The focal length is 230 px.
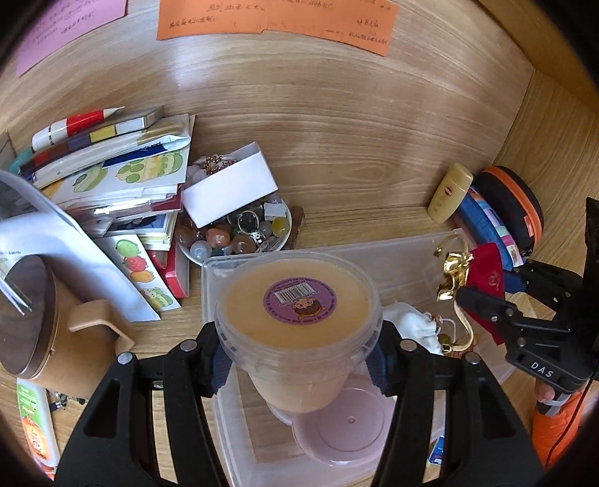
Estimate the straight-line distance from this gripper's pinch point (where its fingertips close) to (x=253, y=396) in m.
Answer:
0.102

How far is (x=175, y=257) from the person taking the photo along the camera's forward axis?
166 mm

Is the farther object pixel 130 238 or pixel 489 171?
pixel 489 171

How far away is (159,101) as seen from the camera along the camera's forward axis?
145mm

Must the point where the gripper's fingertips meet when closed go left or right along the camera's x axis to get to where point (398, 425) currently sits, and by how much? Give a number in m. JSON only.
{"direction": "right", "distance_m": 0.026}

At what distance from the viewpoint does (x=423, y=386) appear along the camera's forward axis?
5.3cm

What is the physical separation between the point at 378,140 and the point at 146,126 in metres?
0.237

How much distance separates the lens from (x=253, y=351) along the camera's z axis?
0.218 feet

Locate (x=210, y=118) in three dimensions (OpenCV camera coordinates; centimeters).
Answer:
(-8.0, -11.2, 17.6)

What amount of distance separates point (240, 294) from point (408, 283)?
221mm

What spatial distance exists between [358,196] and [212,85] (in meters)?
0.227

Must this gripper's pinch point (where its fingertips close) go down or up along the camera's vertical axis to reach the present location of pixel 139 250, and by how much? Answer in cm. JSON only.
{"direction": "up", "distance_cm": 3.0}

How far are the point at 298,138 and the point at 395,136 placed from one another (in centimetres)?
12.1

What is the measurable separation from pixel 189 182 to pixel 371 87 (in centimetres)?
19.5

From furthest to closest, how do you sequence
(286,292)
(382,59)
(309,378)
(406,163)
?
1. (406,163)
2. (382,59)
3. (286,292)
4. (309,378)

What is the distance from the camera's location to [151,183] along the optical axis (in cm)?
10.4

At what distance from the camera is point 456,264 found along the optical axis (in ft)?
0.487

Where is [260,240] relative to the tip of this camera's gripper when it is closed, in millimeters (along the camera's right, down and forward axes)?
(-31, -36, 57)

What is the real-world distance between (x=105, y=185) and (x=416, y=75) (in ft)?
0.972

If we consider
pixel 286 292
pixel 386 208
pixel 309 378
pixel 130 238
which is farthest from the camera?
pixel 386 208

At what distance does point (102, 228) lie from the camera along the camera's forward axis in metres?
0.096

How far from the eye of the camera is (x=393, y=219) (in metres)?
0.319

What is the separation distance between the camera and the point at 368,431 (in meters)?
0.090

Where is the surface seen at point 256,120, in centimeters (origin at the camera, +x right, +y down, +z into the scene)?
(-4.0, -11.4, 19.1)

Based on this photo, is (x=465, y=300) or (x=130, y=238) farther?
(x=465, y=300)

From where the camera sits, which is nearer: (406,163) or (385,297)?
(385,297)

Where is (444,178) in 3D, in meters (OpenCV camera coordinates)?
(0.227, -0.100, 0.299)
